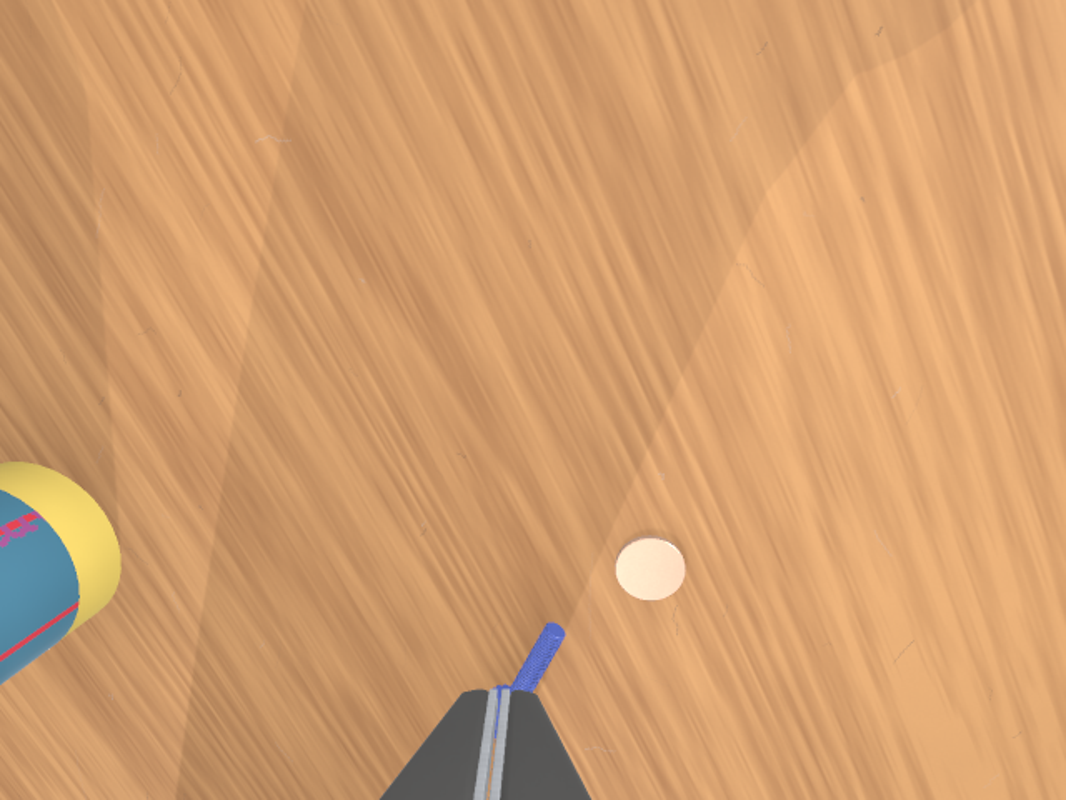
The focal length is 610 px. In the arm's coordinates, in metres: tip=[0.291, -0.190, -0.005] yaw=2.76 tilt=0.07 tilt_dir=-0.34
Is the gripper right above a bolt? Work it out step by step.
Bolt: at (535, 662)
Where the gripper would land: (530, 554)
Offset right in the picture ≈ 0.003 m
Offset up in the picture ≈ -0.026 m
Picture right, in the arm's axes = (cos(yaw), sin(yaw)) = (cos(2.76), sin(2.76)) = (-0.928, 0.372)
Picture up, in the arm's axes = (-sin(yaw), cos(yaw)) = (-0.372, -0.928)
Move = offset right * picture right + offset up * picture up = 0.003 * (-0.928, 0.372) + (-0.026) * (-0.372, -0.928) = (0.007, 0.025) m
Goal = tip + move = (0.291, -0.190) + (0.007, 0.025) = (0.298, -0.165) m
Length of the move = sqrt(0.007^2 + 0.025^2) = 0.026 m
Lined up (within 0.02 m)? 0.026 >= 0.02, so no
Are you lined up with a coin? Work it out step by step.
Coin: at (650, 567)
Where the gripper would land: (530, 554)
Offset right in the picture ≈ 0.032 m
Offset up in the picture ≈ -0.001 m
Picture right, in the arm's axes = (cos(yaw), sin(yaw)) = (cos(2.76), sin(2.76)) = (-0.928, 0.372)
Picture up, in the arm's axes = (-sin(yaw), cos(yaw)) = (-0.372, -0.928)
Move = offset right * picture right + offset up * picture up = 0.032 * (-0.928, 0.372) + (-0.001) * (-0.372, -0.928) = (-0.029, 0.013) m
Goal = tip + move = (0.291, -0.190) + (-0.029, 0.013) = (0.262, -0.177) m
Length of the move = sqrt((-0.029)^2 + 0.013^2) = 0.032 m
Lined up (within 0.02 m)? 0.032 >= 0.02, so no
